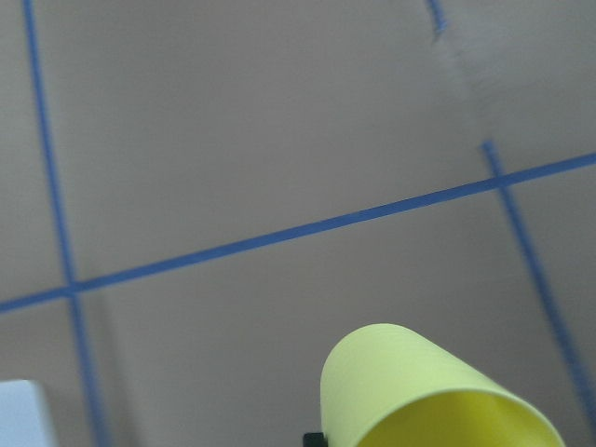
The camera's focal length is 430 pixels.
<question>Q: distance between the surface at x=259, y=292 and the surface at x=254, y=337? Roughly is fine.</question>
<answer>A straight line from the surface at x=259, y=292 to the surface at x=254, y=337 would be 4 cm long.</answer>
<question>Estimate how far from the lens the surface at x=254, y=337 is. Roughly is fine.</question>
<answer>Looking through the camera, the surface at x=254, y=337 is about 38 cm away.</answer>
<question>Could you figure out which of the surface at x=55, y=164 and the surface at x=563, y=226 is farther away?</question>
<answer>As for the surface at x=55, y=164 and the surface at x=563, y=226, the farther away is the surface at x=55, y=164.</answer>
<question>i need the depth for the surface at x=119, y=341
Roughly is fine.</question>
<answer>From where the picture was taken, the surface at x=119, y=341 is about 39 cm away.</answer>
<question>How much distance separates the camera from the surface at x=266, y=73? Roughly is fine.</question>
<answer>The distance from the camera to the surface at x=266, y=73 is 41 cm.</answer>
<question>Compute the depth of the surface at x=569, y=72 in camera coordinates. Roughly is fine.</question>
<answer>The camera sees the surface at x=569, y=72 at a depth of 38 cm.</answer>
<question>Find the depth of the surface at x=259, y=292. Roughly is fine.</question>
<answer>The estimated depth of the surface at x=259, y=292 from the camera is 38 cm.</answer>
